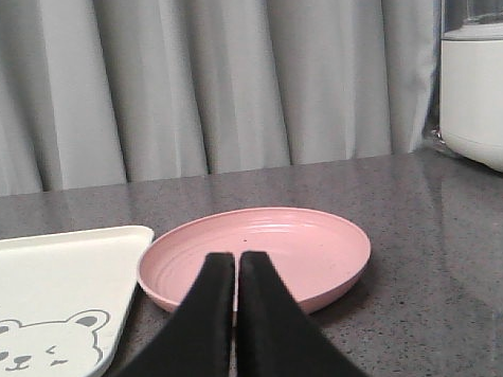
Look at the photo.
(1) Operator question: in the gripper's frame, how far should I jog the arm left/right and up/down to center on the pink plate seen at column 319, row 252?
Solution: Right by 8 cm; down by 18 cm
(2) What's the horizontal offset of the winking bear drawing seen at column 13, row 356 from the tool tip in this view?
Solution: Left by 16 cm
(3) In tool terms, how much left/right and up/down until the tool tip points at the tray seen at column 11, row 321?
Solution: Left by 18 cm; down by 21 cm
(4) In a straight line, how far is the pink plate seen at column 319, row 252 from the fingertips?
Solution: 37 cm
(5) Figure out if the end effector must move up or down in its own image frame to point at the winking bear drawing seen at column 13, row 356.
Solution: Down
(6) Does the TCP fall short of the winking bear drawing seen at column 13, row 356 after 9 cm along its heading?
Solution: Yes
